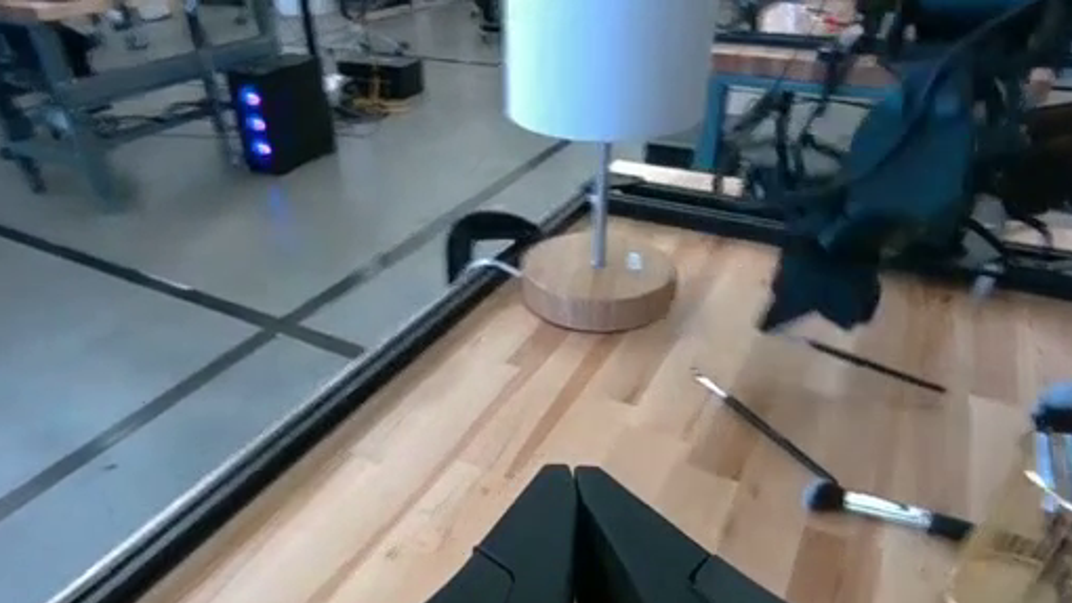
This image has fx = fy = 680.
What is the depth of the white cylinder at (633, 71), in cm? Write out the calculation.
Real size ≈ 14.7 cm
Edges: (507, 71), (707, 71)
Size in the image = 707 − 507 = 200 px
Depth = focal length × real size ÷ size in the image = 680 × 14.7 ÷ 200 = 50.0 cm
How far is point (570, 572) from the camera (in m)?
0.071
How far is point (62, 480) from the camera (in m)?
1.689
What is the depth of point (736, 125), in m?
1.661
